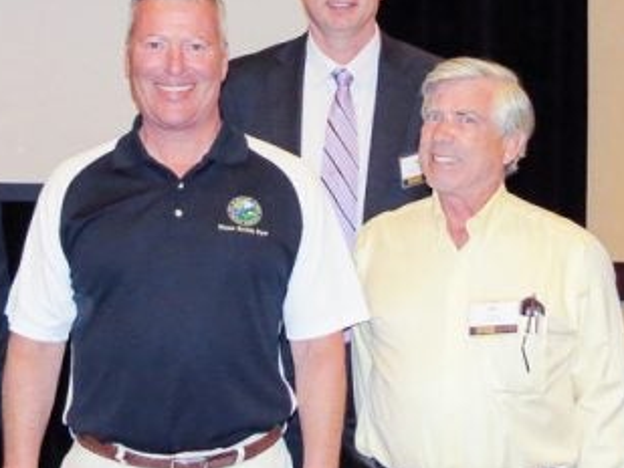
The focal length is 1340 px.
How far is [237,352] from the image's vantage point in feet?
8.08

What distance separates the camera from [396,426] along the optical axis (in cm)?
259

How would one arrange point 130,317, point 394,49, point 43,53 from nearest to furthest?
1. point 130,317
2. point 394,49
3. point 43,53

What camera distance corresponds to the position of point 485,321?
2566mm

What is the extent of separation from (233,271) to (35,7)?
358 centimetres

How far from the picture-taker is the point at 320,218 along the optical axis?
8.50 ft

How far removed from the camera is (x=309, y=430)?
8.45 feet

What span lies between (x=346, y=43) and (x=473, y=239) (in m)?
0.75

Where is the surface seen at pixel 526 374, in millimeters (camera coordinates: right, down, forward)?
(401, 265, 2571)

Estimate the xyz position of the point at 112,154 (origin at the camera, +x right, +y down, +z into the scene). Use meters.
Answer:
(-0.38, -0.15, 2.56)

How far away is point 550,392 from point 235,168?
74cm

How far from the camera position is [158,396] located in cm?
244

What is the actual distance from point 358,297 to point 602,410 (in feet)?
1.69

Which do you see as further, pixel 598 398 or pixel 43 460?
pixel 43 460

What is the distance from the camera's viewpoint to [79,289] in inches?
98.2

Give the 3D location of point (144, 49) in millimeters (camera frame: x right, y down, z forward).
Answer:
(-309, -341, 2474)

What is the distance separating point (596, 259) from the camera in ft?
8.68

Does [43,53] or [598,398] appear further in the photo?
[43,53]

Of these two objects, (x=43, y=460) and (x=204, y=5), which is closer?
(x=204, y=5)

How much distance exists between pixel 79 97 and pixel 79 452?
3434 millimetres

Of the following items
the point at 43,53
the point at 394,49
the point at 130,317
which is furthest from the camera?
the point at 43,53

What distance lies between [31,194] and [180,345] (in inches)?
136

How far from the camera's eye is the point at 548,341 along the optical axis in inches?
102
